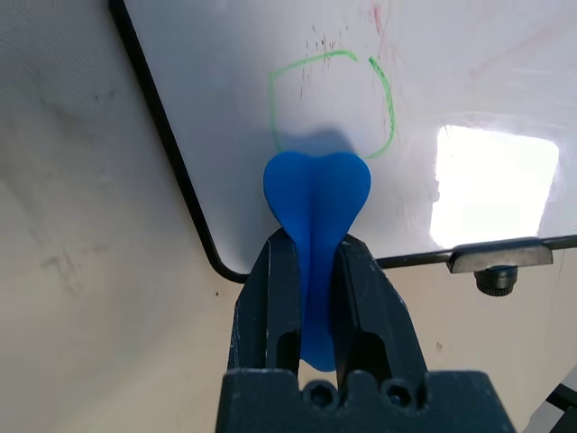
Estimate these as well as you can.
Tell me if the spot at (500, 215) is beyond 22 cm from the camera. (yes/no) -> no
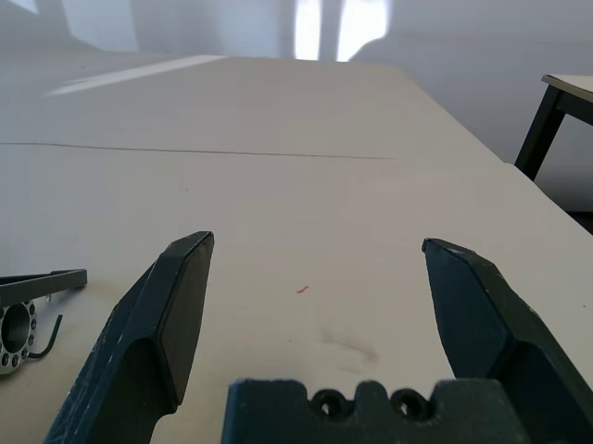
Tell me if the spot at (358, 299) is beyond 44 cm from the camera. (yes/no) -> no
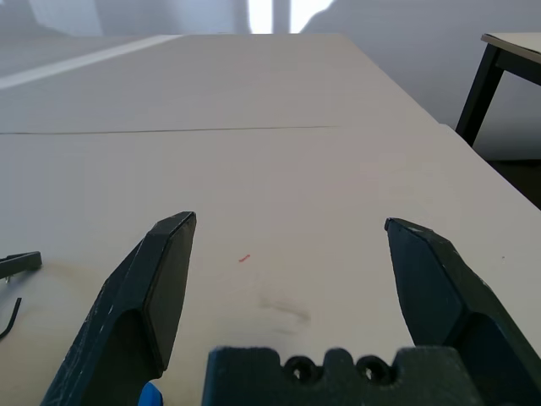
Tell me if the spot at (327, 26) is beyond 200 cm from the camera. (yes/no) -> no
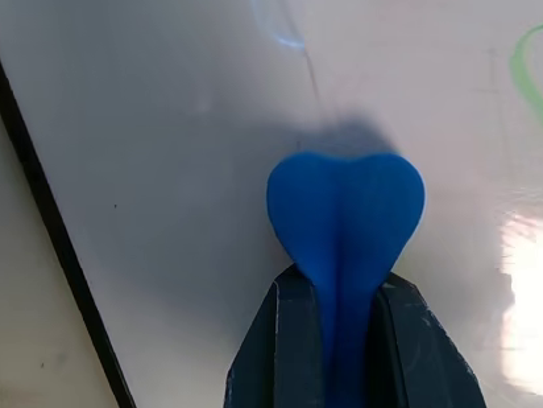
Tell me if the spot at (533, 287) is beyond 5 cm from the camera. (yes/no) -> yes
